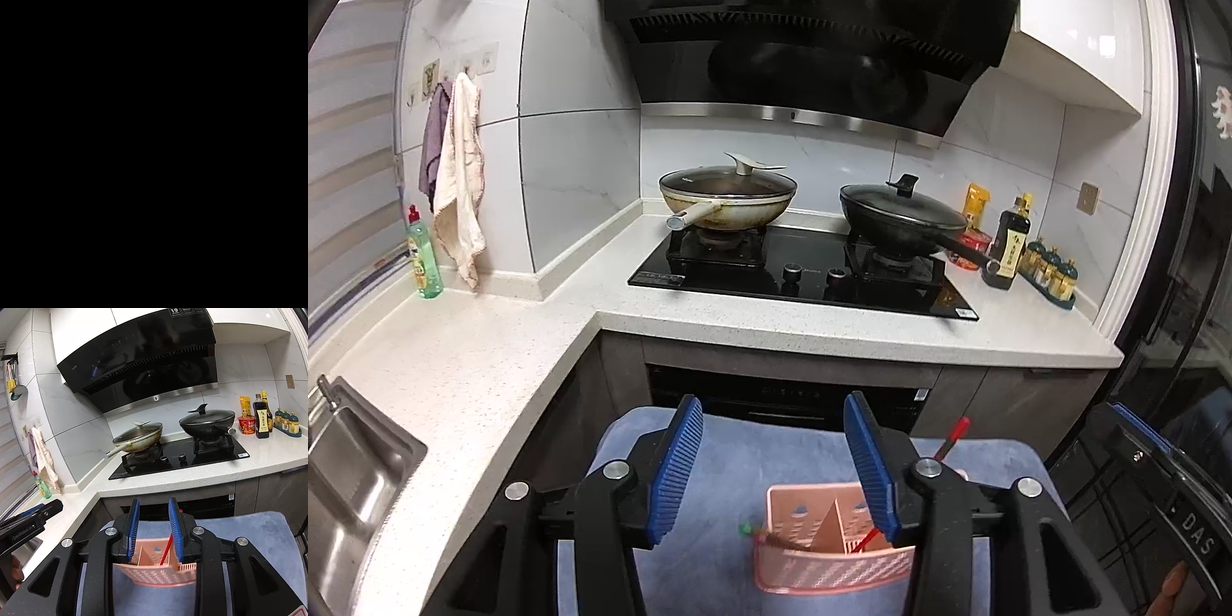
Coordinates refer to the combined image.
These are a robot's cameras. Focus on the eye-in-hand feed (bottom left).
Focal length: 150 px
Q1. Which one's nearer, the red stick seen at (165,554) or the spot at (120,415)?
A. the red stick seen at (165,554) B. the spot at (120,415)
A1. A.

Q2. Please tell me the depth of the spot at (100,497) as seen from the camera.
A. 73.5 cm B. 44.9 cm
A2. A.

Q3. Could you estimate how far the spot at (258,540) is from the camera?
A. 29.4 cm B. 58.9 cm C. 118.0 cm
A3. A.

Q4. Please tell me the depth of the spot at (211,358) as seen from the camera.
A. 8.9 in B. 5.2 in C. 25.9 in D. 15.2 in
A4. C.

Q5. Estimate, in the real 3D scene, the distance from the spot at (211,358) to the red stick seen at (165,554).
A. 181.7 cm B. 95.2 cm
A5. B.

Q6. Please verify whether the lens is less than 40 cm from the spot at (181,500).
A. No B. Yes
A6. A.

